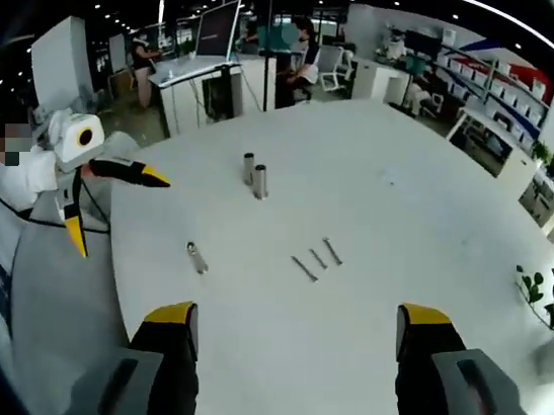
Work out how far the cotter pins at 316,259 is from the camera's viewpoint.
31.3 centimeters

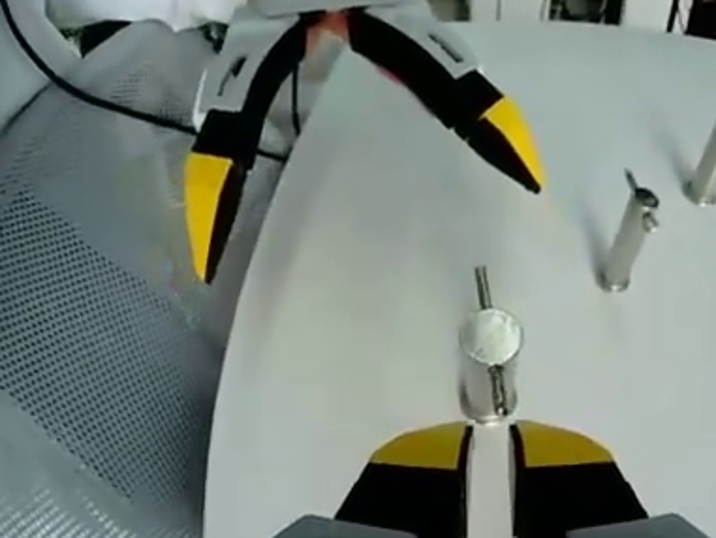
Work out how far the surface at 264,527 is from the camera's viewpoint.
15.3 centimeters

